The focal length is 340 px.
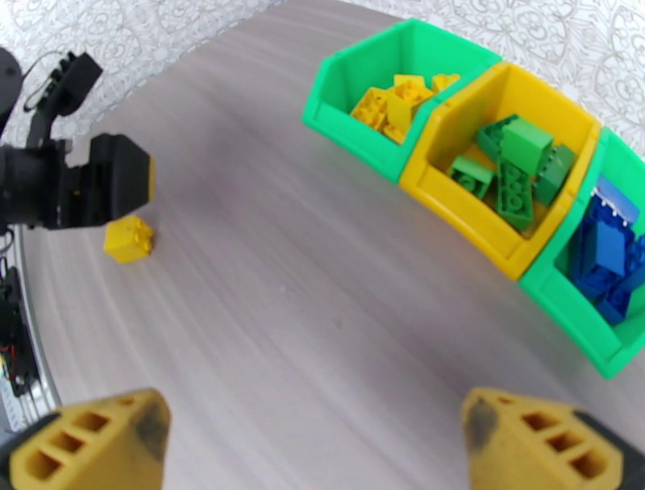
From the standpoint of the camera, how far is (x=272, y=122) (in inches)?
14.13

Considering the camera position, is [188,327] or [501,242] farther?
[188,327]

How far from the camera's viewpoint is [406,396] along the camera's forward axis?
0.22m

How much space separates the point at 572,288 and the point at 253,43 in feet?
1.75

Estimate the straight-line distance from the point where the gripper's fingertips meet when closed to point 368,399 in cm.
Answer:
14.7

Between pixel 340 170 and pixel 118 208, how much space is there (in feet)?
0.66

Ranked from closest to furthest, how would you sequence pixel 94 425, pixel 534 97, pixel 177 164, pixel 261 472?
pixel 94 425 → pixel 261 472 → pixel 534 97 → pixel 177 164

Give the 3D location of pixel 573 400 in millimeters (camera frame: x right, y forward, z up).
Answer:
(205, 186, -123)

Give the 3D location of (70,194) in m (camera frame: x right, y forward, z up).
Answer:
(-0.165, 0.173, 0.035)

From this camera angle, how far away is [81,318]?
0.931ft

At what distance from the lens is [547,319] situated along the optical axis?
0.22 meters

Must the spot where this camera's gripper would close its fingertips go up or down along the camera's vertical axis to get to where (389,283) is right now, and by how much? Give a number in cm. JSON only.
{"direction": "up", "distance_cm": 2.1}

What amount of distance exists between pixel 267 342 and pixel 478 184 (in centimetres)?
20.6

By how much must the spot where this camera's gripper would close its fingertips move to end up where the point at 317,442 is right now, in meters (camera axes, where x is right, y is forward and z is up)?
(-0.004, 0.121, -0.090)

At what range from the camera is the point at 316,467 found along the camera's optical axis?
7.97 inches

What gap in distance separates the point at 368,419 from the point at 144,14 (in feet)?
2.26

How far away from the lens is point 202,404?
23.3cm

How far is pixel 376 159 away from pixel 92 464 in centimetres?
27.0

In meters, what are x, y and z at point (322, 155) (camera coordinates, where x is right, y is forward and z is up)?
(0.002, 0.325, 0.091)

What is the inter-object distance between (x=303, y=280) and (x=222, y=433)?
140mm

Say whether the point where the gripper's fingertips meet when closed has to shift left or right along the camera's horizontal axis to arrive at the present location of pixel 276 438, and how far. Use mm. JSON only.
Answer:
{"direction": "left", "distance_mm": 35}

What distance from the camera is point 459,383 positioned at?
0.704 feet

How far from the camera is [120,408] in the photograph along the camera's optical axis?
71 mm

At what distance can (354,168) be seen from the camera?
0.31 m

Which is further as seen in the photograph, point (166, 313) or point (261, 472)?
point (166, 313)

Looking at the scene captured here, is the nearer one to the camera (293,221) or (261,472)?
(261,472)

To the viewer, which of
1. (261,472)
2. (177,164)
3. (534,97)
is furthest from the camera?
(177,164)
